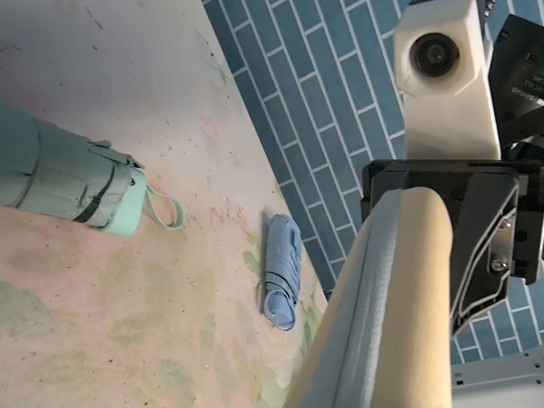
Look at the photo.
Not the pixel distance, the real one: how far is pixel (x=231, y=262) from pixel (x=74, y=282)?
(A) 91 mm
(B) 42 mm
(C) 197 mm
(C) 197 mm

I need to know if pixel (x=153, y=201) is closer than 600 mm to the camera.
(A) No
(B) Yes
(B) Yes

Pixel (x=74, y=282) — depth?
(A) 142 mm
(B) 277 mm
(B) 277 mm

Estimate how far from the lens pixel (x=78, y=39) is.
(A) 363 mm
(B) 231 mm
(A) 363 mm

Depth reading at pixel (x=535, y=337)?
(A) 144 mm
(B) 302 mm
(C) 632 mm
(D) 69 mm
(C) 632 mm

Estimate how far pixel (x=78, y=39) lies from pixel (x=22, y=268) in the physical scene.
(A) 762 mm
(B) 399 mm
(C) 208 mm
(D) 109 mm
(C) 208 mm

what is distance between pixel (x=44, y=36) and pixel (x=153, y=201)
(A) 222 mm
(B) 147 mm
(B) 147 mm

